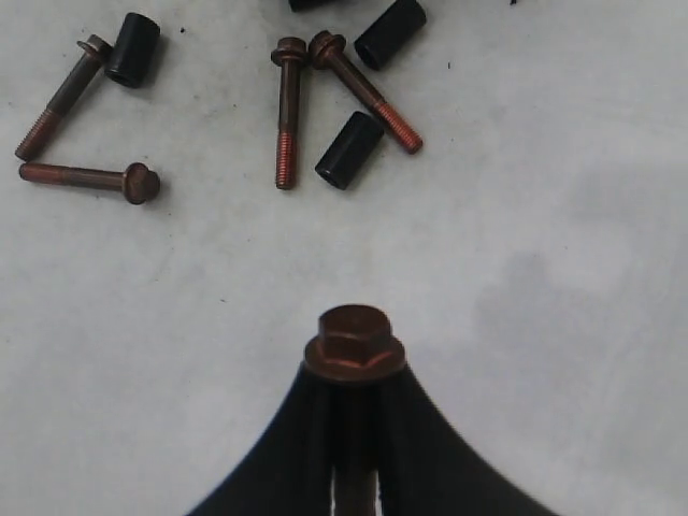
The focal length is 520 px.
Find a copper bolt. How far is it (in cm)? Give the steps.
Pixel: (140, 183)
Edge pixels: (42, 183), (159, 183)
Span in the image = 159 - 42 = 117 px
True span ≈ 5.5 cm
Depth = focal length × true span / span in the image = 520 × 5.5 / 117 = 24.4 cm
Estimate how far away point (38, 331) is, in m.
0.242
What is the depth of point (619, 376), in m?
0.216
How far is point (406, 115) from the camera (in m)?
0.244
